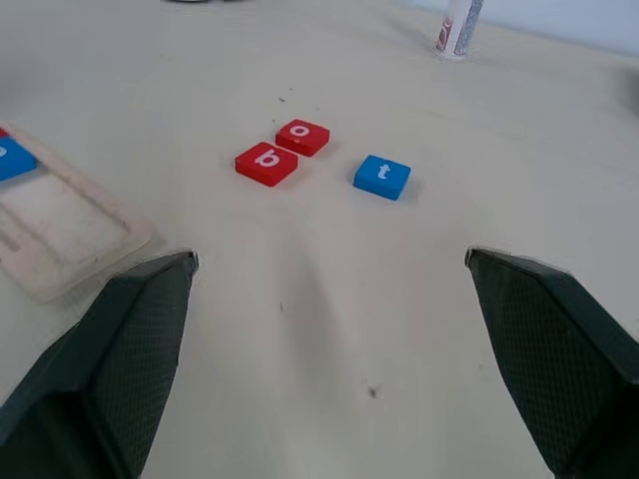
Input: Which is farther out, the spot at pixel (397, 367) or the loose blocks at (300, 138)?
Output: The loose blocks at (300, 138)
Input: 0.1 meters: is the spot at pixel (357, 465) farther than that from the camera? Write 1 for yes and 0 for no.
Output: 1
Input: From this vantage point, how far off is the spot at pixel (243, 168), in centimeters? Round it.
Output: 27 centimeters
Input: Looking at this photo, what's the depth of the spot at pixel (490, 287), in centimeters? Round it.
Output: 9 centimeters
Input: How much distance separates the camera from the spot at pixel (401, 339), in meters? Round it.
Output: 0.18 meters
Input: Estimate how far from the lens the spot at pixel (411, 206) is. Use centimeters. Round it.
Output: 26 centimeters
